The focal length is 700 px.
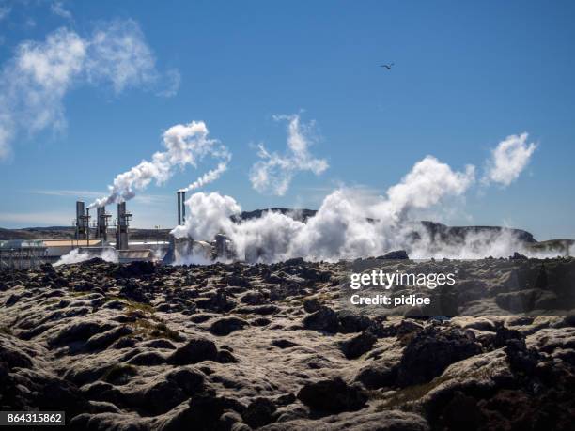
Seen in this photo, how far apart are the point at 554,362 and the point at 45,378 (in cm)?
4591

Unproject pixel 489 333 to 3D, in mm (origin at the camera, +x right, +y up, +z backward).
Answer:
(22365, -13138, -78188)

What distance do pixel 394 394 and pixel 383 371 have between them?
23.4ft

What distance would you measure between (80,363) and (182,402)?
74.8ft

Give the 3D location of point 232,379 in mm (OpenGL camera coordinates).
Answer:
(-5173, -15476, -66312)

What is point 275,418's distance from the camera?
52.2 meters

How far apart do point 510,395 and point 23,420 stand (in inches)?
1442

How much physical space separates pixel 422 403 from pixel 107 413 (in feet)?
81.9

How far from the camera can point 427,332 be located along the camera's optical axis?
68.8 metres

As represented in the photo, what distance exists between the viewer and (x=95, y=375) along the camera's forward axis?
73.3m

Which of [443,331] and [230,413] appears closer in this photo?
[230,413]

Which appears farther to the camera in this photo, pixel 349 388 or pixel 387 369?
pixel 387 369

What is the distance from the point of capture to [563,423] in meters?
42.1

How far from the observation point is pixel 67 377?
73.5 m

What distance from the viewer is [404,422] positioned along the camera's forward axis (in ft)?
153

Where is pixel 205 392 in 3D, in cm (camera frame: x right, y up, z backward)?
(-629, -1359, -5394)

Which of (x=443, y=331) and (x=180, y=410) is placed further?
(x=443, y=331)

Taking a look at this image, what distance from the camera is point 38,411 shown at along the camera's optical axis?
184 ft

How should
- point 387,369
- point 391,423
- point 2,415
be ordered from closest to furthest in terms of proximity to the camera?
point 391,423
point 2,415
point 387,369

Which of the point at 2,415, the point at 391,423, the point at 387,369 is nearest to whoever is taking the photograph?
the point at 391,423

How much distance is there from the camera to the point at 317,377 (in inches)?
2859

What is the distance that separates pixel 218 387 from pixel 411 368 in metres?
17.5

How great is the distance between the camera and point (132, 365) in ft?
239
